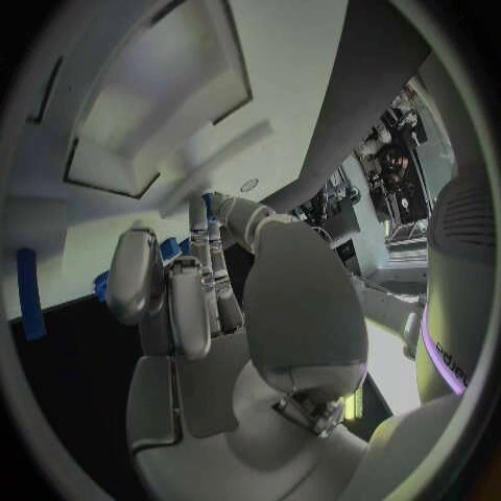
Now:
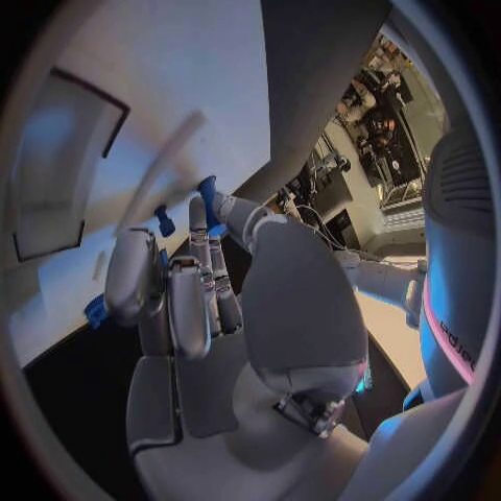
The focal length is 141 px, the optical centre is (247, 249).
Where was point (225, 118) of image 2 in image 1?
[282, 132]
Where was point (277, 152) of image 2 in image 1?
[304, 172]
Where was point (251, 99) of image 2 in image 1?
[303, 123]
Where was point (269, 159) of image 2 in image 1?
[297, 177]
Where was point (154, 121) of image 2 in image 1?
[239, 113]
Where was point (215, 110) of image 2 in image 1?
[279, 123]
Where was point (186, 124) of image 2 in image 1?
[257, 126]
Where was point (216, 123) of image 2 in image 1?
[275, 134]
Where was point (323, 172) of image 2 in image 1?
[334, 200]
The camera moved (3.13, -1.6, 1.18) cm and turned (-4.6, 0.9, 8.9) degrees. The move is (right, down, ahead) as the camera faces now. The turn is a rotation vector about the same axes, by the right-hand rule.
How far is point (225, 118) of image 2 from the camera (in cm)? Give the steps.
Match in image 1: (282, 132)
Lens distortion: too large to triangulate
Estimated depth ≈ 8.6 cm
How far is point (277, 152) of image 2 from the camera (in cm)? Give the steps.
Match in image 1: (304, 172)
Lens distortion: too large to triangulate
Estimated depth ≈ 21.1 cm
